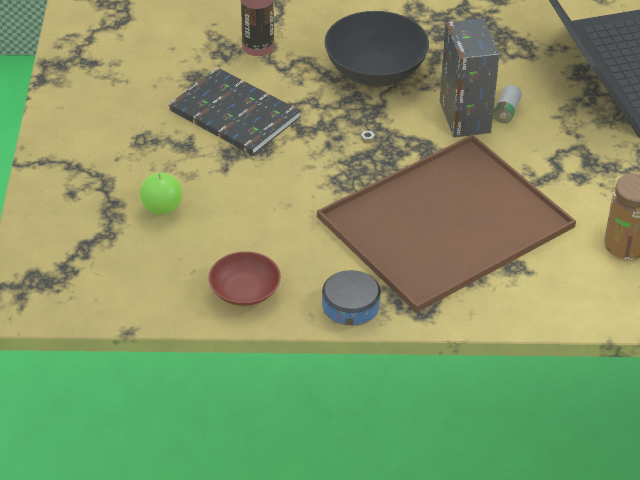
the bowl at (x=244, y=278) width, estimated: 0.10 meters.
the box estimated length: 0.19 meters.
